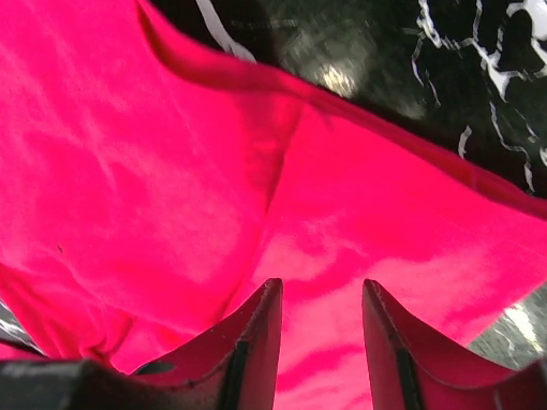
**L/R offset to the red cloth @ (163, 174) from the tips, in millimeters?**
left: 71

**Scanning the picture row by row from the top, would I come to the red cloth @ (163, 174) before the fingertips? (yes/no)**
yes

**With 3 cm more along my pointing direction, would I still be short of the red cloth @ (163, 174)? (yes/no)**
yes

